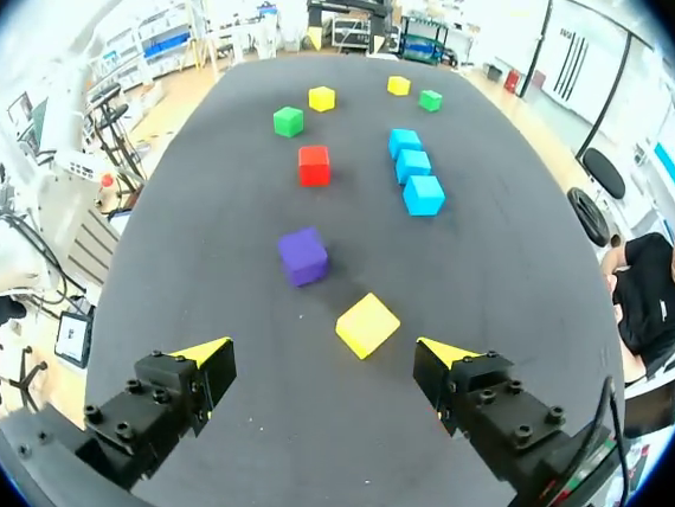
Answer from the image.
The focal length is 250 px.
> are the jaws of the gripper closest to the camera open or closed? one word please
open
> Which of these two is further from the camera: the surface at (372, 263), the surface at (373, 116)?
the surface at (373, 116)
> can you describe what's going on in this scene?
a dark table in a bright, lab-like room has a bunch of colorful cubes spread over it. black grippers with yellow tips reach in at the bottom, and another gripper is visible at the far end. someone in a black top is off to the right, with shelves and equipment in the background.
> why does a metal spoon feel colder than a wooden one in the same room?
metal conducts heat away from your hand faster than wood does.
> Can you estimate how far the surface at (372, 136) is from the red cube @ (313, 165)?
12.9 cm
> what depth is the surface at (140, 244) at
21.3 cm
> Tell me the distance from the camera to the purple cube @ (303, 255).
17.9 cm
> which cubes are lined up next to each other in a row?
the three blue cubes are lined up next to each other on the right side of the table.
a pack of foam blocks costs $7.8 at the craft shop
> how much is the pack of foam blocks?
it's $7.8
